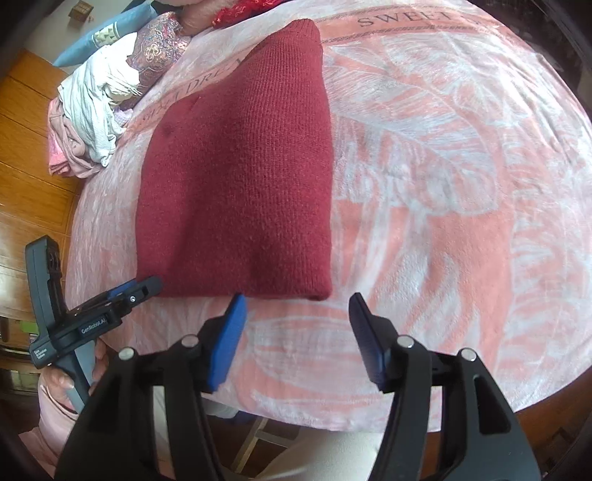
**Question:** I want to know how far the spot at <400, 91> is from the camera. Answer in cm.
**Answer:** roughly 18.4 centimeters

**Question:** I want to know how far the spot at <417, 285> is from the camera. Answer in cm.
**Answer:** roughly 14.7 centimeters

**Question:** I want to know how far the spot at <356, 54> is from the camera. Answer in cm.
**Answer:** roughly 21.9 centimeters

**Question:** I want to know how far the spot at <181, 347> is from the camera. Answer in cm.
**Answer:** roughly 7.1 centimeters

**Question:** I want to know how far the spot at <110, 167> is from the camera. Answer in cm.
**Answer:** roughly 49.6 centimeters

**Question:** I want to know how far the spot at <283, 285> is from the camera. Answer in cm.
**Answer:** roughly 13.6 centimeters

